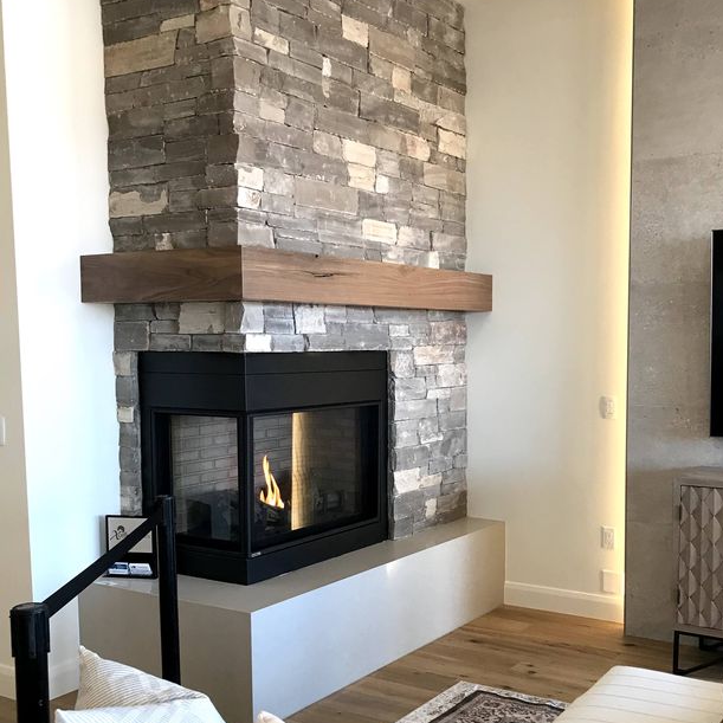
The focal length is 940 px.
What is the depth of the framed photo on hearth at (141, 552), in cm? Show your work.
Edge pixels: (128, 515), (128, 578)
True size ≈ 23.7 cm
Size in pixels = 578 − 515 = 63 px
Depth = focal length × true size ÷ size in pixels = 940 × 23.7 ÷ 63 = 353.6 cm
